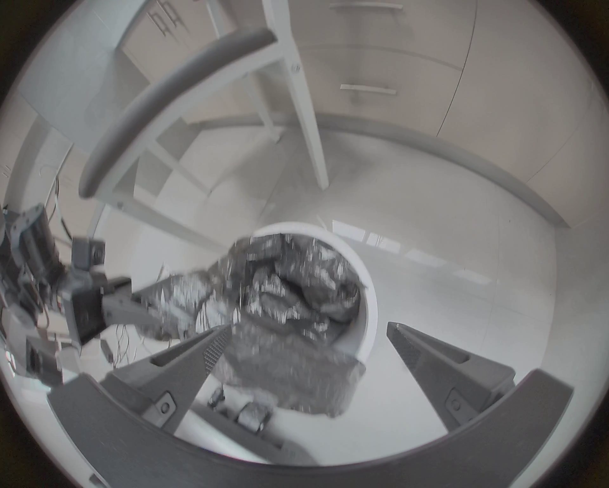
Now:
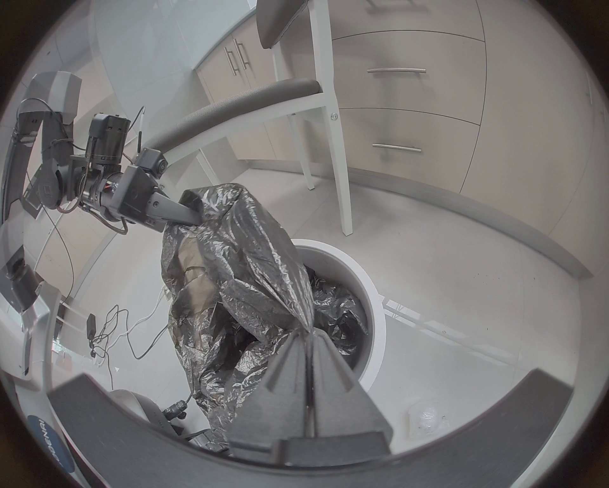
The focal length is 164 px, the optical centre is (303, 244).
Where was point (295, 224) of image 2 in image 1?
[267, 185]
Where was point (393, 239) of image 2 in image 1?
[371, 186]
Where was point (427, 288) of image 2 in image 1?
[407, 233]
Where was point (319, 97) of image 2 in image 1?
[274, 48]
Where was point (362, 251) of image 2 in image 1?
[341, 203]
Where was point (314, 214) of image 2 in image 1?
[286, 170]
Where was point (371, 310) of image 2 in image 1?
[364, 286]
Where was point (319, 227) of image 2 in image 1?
[294, 183]
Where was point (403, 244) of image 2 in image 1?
[381, 191]
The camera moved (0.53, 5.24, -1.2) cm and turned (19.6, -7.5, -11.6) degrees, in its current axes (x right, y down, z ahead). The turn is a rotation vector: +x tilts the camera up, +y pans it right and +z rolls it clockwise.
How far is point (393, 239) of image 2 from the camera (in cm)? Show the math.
Match in image 1: (371, 186)
Lens distortion: too large to triangulate
Depth ≈ 48.0 cm
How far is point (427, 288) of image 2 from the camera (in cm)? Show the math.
Match in image 1: (407, 233)
Lens distortion: too large to triangulate
Depth ≈ 36.1 cm
